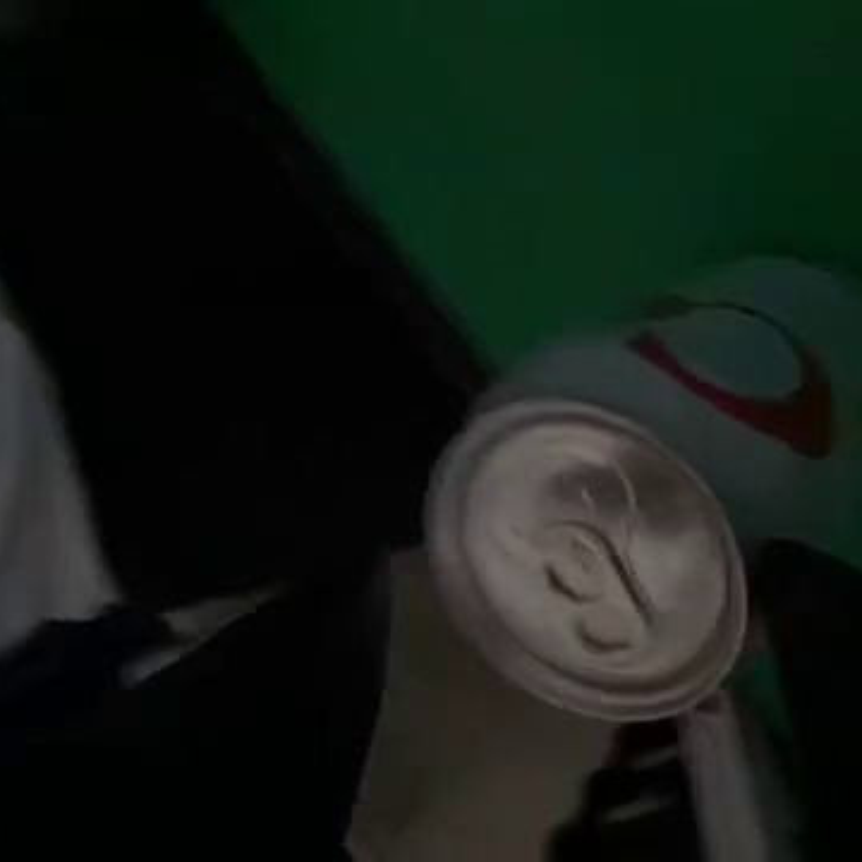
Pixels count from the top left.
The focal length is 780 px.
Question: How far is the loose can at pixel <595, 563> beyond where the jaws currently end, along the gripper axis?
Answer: 6 mm in the pointing direction.

